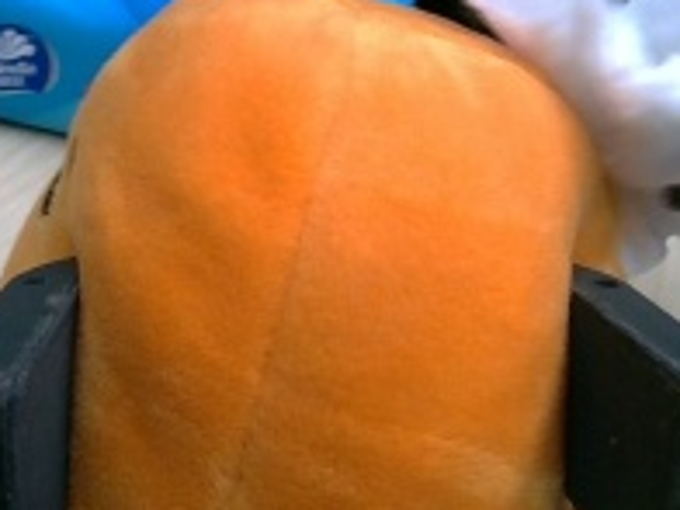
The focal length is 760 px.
[request] Compute the depth of point (230,220) in camera coordinates. Measure in cm. Return JSON.
[reply] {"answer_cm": 7.9}
[request] Compute the depth of point (39,78) in camera coordinates. Measure in cm. Return JSON.
[reply] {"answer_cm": 27.5}
[request] how far away is point (230,220) from point (341,293)
Measure in cm. Return JSON.
[reply] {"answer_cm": 1.4}
